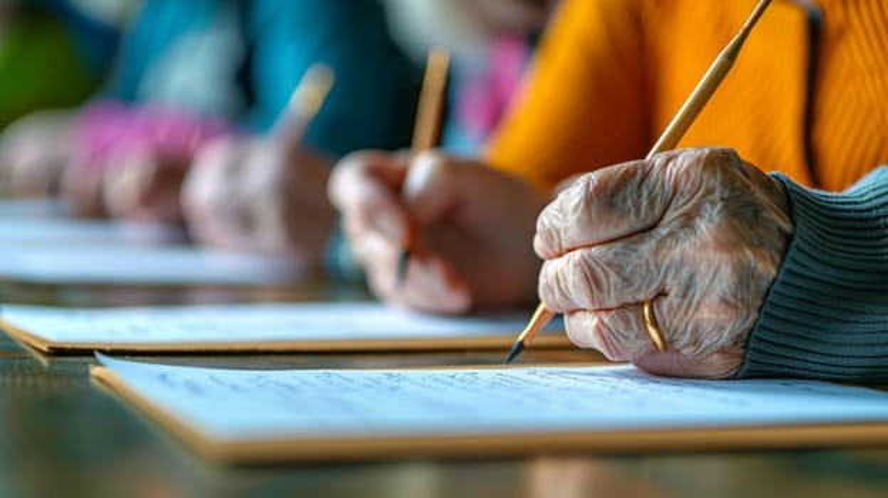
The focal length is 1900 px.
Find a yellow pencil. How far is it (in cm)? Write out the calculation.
Location: (424, 134)
Opposite edges: (399, 285), (439, 49)
Apparent span = √((439 - 399)² + (285 - 49)²) = 239 px
Physical span ≈ 14.0 cm
Depth = focal length · physical span / apparent span = 1900 · 14.0 / 239 = 111.3 cm
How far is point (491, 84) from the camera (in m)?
1.398
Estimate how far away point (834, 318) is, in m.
0.768
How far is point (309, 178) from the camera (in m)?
1.319
